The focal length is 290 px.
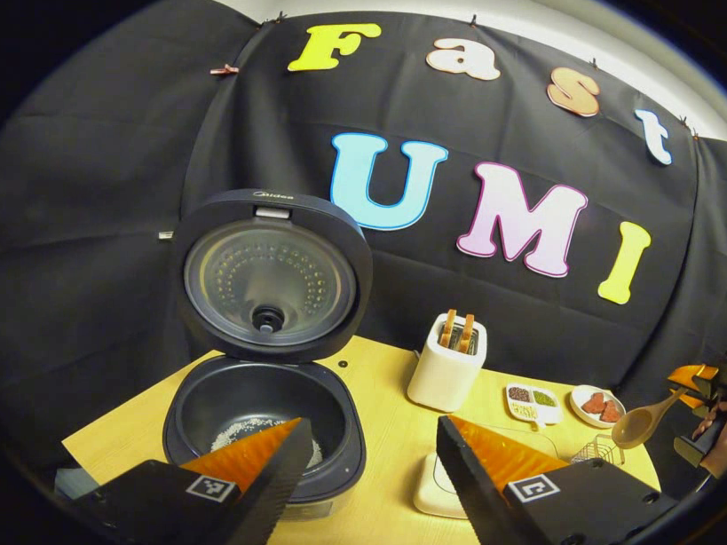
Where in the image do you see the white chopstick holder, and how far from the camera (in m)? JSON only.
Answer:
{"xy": [446, 371], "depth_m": 0.489}

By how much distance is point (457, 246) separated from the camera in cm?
75.0

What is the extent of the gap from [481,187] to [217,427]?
2.776 ft

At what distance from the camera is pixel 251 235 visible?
0.267 m

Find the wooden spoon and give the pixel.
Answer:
(641,426)

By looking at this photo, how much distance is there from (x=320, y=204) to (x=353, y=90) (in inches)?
30.12

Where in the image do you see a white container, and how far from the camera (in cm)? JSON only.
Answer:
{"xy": [429, 497], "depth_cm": 25.9}

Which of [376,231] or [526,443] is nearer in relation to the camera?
[526,443]

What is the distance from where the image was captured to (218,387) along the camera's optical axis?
31.3 cm

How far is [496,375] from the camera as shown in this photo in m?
0.683

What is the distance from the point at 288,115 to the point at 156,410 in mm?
989

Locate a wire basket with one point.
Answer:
(596, 451)

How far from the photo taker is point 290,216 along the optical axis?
0.821 feet

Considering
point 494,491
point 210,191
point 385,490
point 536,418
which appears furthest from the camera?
point 210,191

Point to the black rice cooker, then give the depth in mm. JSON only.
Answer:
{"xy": [333, 429], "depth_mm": 308}

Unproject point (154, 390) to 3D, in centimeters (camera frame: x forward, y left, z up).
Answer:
(39.4, 41.5, -25.0)

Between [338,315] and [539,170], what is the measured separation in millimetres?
736

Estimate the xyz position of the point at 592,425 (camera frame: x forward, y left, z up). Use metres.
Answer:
(0.439, -0.586, -0.432)

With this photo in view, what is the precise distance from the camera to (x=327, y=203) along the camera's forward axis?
27.3 cm

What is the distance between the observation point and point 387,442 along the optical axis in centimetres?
41.3

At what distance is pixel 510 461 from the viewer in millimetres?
76

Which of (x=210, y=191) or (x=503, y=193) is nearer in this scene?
(x=503, y=193)

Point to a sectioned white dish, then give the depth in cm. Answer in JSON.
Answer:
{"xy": [531, 398], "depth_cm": 55.9}
